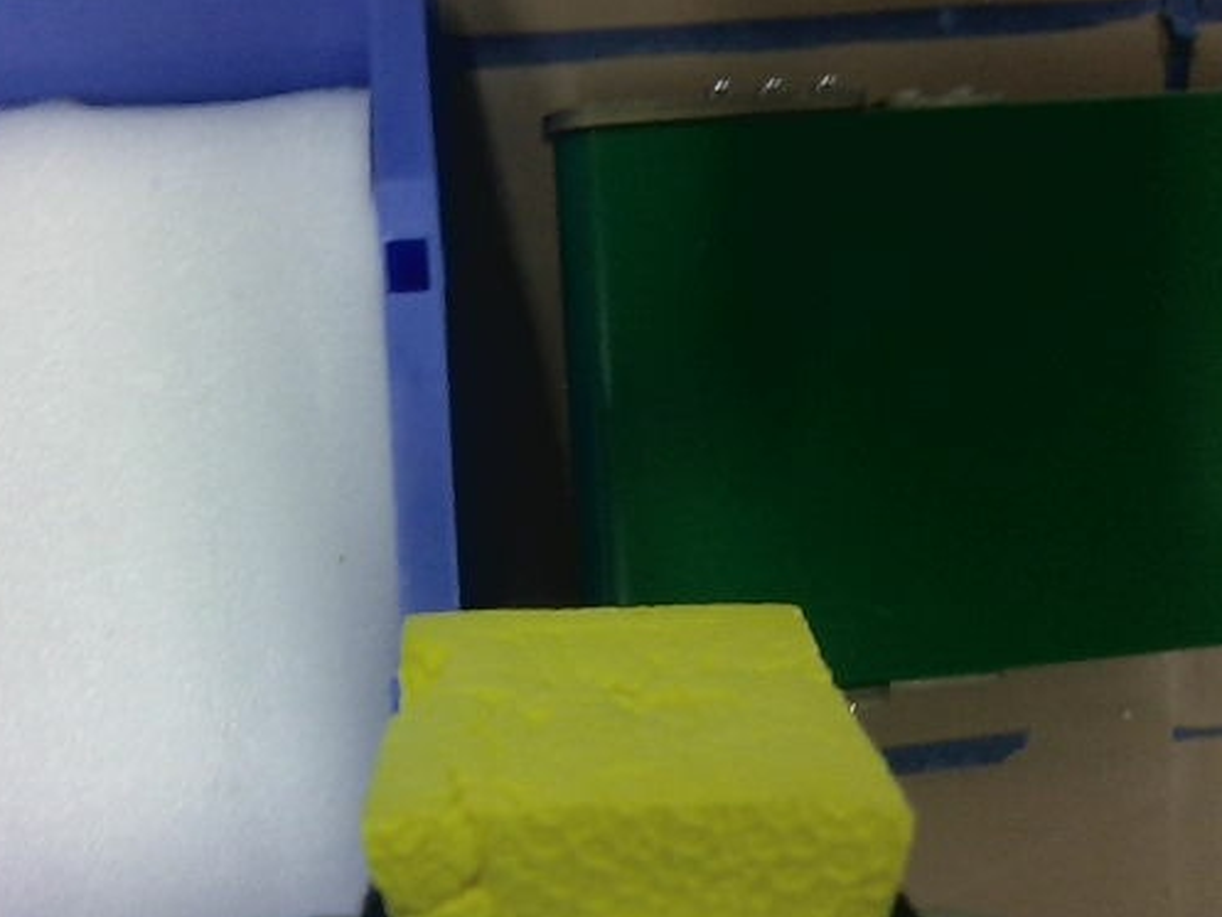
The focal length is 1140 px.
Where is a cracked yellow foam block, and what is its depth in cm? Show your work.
Location: (640, 822)
Edge pixels: (365, 821), (910, 821)
Size in pixels = 910 - 365 = 545 px
Actual size ≈ 5.8 cm
Distance from the camera = focal length × actual size / size in pixels = 1140 × 5.8 / 545 = 12.1 cm
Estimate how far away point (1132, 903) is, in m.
0.390
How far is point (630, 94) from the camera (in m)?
0.352
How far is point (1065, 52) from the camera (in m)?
0.358
